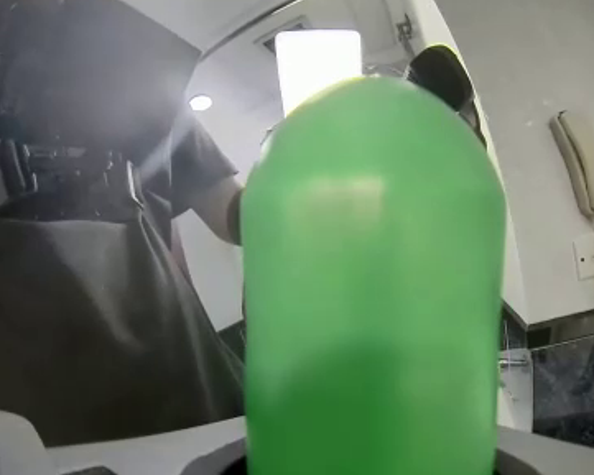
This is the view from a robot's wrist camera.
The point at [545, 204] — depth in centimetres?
about 35 cm

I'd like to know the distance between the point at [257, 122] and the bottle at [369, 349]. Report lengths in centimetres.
about 186 cm

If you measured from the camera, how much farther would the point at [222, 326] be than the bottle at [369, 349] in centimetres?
about 169 cm

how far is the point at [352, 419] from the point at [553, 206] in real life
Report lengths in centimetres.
about 59 cm

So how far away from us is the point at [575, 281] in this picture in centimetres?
about 30 cm

